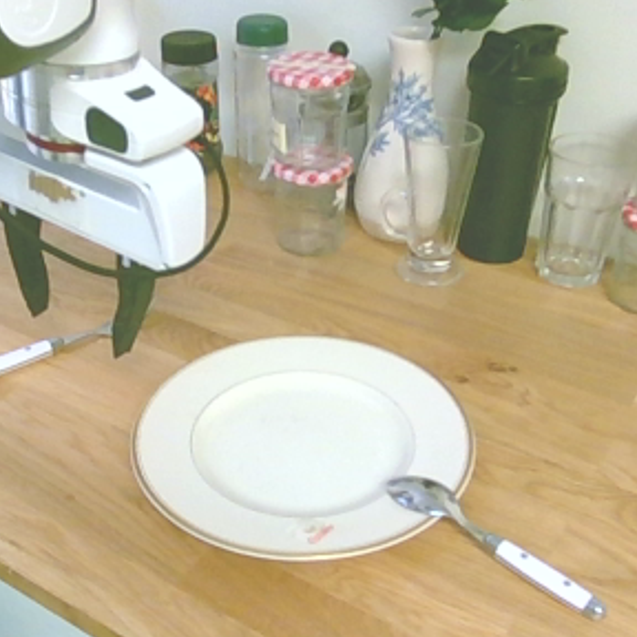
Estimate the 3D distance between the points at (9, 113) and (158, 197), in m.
0.109
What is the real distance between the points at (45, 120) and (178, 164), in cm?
8.4
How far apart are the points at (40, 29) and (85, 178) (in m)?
0.140
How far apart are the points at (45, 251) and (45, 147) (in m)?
0.119
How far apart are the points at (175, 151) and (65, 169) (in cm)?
8.5
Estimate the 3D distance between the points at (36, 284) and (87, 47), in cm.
21.3
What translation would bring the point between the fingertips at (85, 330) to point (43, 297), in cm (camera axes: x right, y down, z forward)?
-3.4, -2.6, 0.4
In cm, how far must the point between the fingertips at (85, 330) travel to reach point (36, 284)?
5.0
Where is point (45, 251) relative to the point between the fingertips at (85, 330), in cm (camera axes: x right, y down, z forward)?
-2.7, -5.9, -1.6
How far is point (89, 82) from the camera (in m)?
0.521
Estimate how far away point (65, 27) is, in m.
0.455
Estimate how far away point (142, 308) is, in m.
0.637
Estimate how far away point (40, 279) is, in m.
0.674
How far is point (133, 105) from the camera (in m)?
0.524
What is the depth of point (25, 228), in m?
0.642
